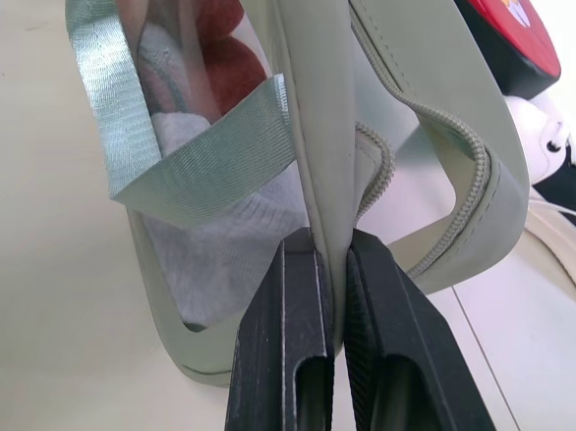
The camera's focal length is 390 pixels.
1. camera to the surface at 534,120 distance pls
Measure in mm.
344mm.
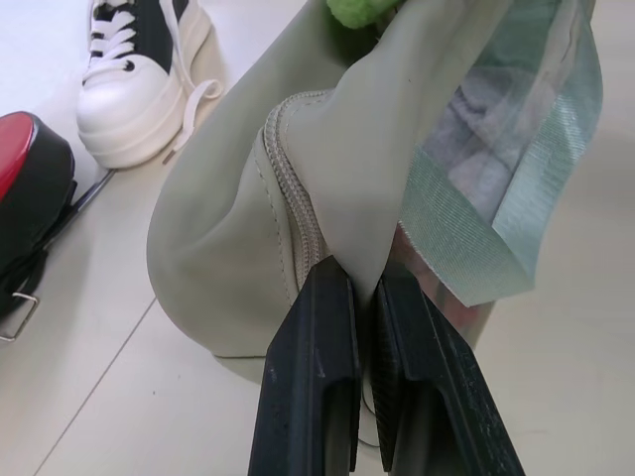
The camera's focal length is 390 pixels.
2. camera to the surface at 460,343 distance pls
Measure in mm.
66mm.
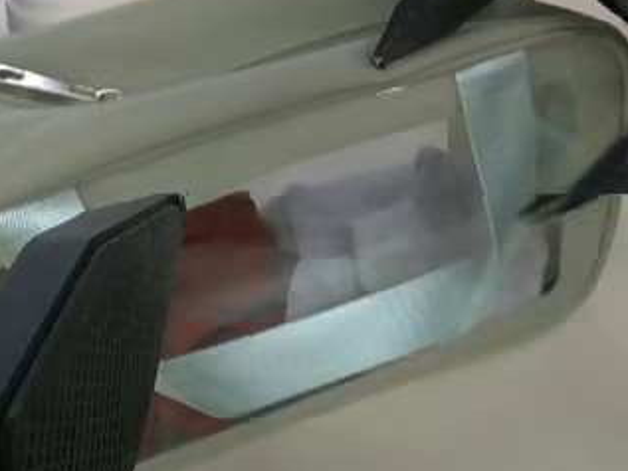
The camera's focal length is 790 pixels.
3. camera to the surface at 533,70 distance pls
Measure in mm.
227mm.
